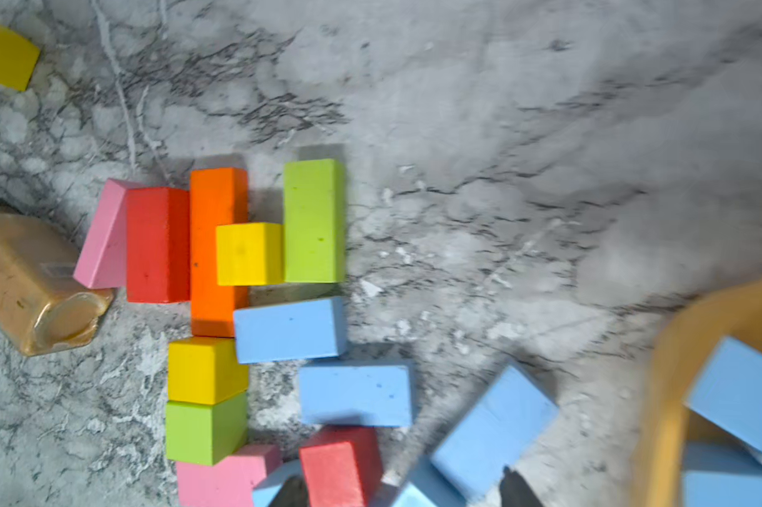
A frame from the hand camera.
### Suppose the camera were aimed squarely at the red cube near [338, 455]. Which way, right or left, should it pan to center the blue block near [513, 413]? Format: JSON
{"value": "right"}

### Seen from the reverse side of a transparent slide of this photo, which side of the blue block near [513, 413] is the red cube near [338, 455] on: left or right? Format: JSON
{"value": "right"}

